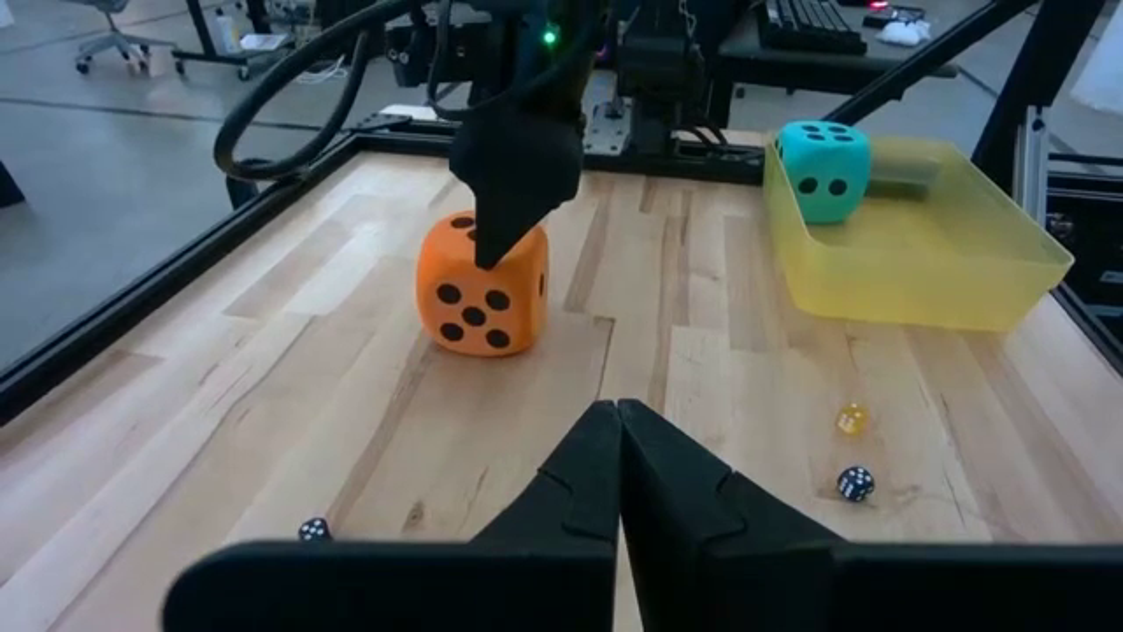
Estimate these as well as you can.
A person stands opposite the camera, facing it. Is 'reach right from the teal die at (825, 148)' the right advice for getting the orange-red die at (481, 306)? Yes.
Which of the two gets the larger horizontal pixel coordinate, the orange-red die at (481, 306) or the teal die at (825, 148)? The teal die.
